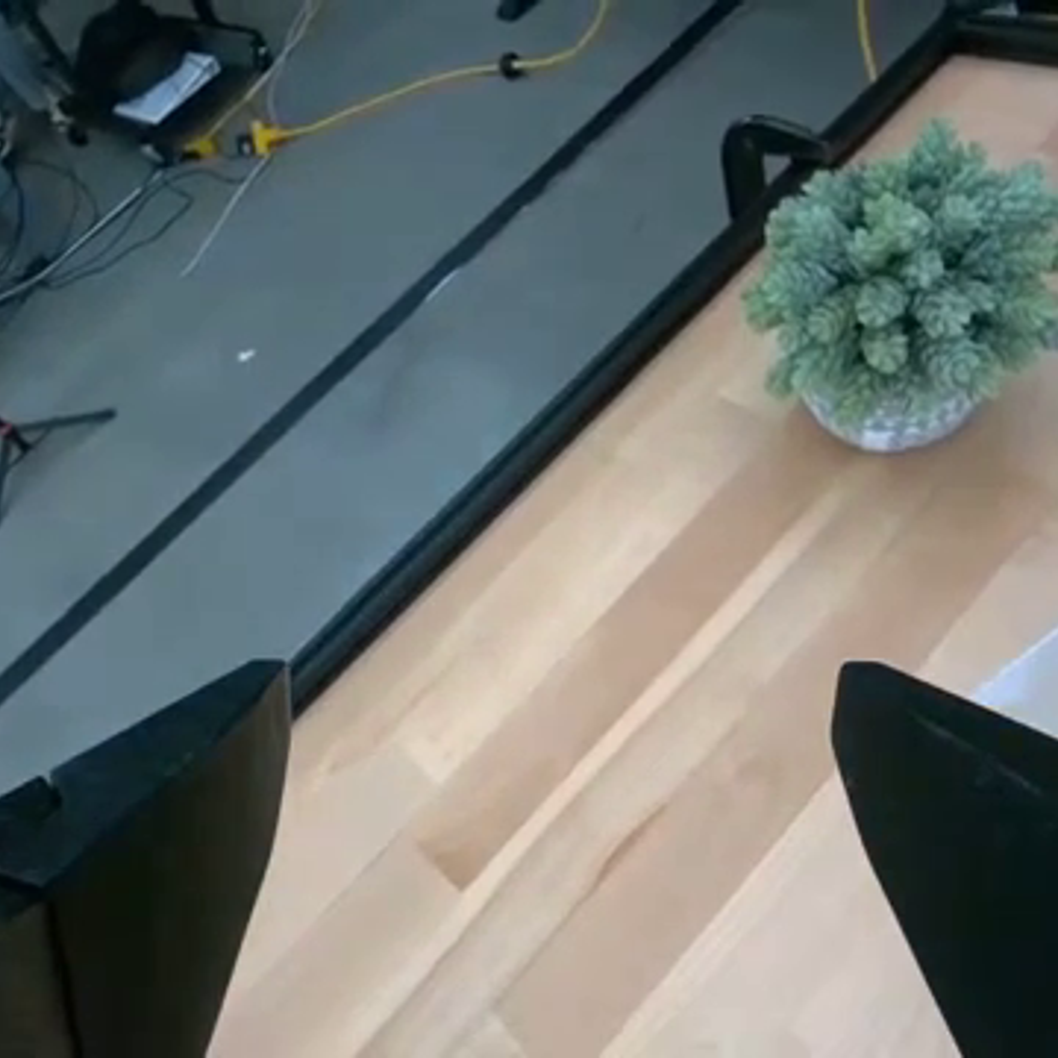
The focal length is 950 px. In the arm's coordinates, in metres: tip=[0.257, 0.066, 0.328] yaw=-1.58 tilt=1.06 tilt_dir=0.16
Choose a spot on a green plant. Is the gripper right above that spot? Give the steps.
Green plant: at (909, 304)
Where the gripper would land: below the picture
Offset right in the picture ≈ 0.143 m
Offset up in the picture ≈ 0.296 m
Picture right, in the arm's axes = (cos(yaw), sin(yaw)) = (cos(-1.58), sin(-1.58)) = (-0.009, -1.000)
Picture up, in the arm's axes = (-sin(yaw), cos(yaw)) = (1.000, -0.009)
Move = offset right × picture right + offset up × picture up = 0.143 × (-0.009, -1.000) + 0.296 × (1.000, -0.009) = (0.295, -0.146) m
Target = tip + move = (0.257, 0.066) + (0.295, -0.146) = (0.552, -0.080) m
Distance to move = √(0.295² + (-0.146)²) = 0.329 m
Lined up (within 0.02 m)? 0.329 ≥ 0.02, so no
